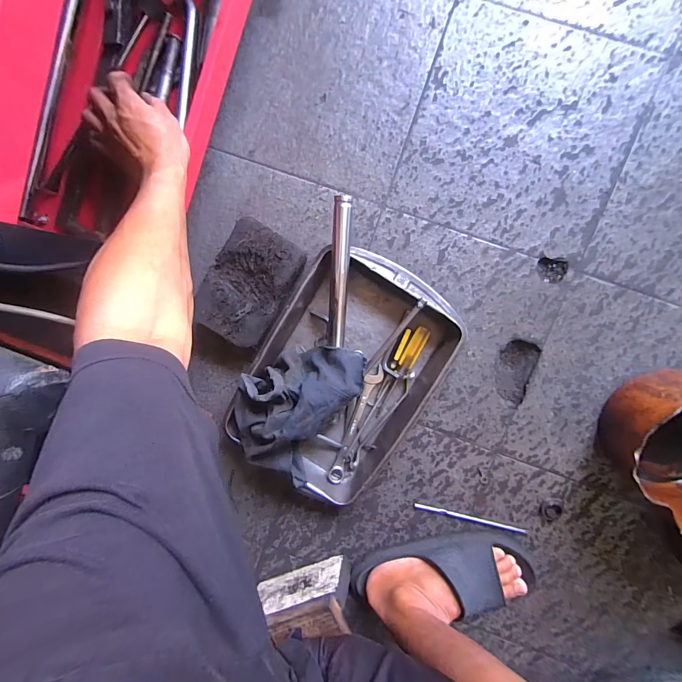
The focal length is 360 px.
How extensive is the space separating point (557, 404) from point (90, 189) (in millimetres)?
739

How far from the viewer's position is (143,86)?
0.461 metres

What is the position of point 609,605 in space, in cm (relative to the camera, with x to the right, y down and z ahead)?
(42.6, 42.0, 56.3)

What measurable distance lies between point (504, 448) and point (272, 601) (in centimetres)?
43.6

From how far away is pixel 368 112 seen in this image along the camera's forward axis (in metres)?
0.515

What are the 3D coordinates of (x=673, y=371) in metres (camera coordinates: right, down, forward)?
(0.461, 0.043, 0.493)

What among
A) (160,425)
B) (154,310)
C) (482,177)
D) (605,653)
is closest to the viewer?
(160,425)

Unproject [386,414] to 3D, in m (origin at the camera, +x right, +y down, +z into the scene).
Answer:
(0.072, 0.116, 0.561)

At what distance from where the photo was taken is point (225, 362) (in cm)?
58.8

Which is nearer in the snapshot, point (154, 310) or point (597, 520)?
point (154, 310)

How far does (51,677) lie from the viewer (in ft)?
0.393

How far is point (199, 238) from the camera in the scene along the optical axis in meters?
0.564

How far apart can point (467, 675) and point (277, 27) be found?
0.817m

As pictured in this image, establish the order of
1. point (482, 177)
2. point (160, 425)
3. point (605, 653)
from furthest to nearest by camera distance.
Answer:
point (605, 653) → point (482, 177) → point (160, 425)

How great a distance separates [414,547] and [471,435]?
0.205 meters

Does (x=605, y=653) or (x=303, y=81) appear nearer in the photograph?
(x=303, y=81)

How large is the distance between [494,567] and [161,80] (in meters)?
0.824

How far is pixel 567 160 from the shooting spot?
0.497 m

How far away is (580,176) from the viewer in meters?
0.499

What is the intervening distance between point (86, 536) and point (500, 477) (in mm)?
558

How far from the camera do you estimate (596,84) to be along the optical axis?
482 millimetres

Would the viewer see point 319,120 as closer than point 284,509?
Yes

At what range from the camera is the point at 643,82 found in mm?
475
